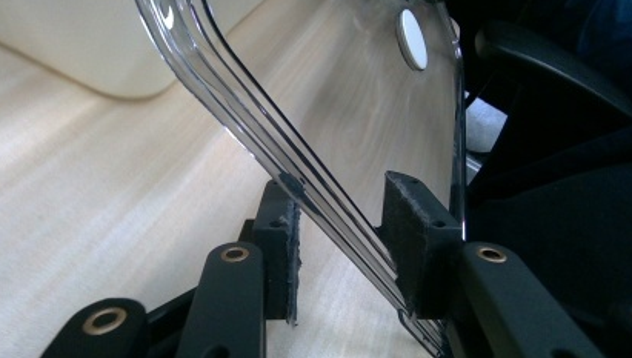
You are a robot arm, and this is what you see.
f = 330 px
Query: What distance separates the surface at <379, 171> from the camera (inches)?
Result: Roughly 8.0 inches.
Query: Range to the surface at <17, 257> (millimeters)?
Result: About 114 millimeters.
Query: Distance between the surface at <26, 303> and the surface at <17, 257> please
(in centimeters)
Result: Approximately 1.7 centimeters.
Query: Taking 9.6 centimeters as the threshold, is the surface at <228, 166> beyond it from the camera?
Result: yes
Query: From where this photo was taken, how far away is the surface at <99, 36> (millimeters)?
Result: Somewhere near 171 millimeters.
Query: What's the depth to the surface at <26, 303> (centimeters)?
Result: It's about 10.8 centimeters away.
